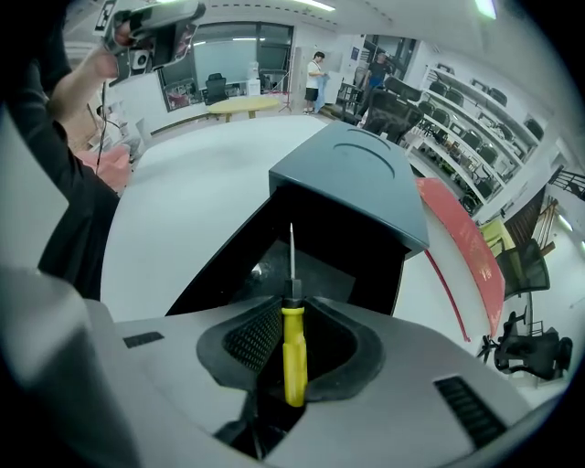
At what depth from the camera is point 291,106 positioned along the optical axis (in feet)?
10.801

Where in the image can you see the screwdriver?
(292, 353)

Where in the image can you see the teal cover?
[352,175]

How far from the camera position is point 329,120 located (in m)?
2.800

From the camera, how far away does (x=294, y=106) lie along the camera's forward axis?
3.312m

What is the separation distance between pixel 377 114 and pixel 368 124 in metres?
0.140

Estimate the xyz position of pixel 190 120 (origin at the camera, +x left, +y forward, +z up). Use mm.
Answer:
(2933, 2768, 3136)

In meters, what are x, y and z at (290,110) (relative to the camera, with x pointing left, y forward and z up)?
(0.095, 3.327, 3.534)

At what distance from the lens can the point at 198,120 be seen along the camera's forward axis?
273.8 centimetres

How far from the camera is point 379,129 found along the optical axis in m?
1.076

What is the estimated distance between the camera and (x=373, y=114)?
3.346 feet

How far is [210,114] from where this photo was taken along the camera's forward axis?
2.830 meters

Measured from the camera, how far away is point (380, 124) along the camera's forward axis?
104.3 centimetres
